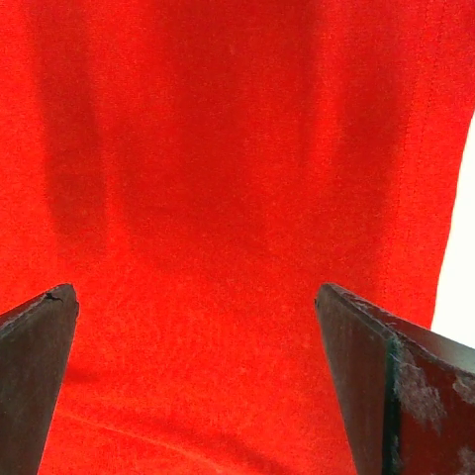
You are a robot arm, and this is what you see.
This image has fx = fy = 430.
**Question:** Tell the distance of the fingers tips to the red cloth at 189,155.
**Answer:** 6.6 cm

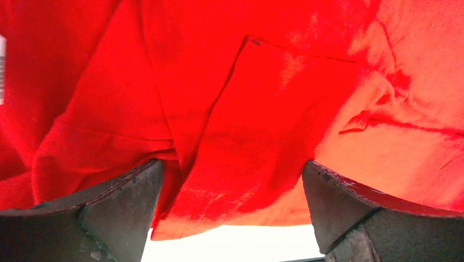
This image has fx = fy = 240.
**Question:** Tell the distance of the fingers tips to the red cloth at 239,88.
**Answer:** 4.7 cm

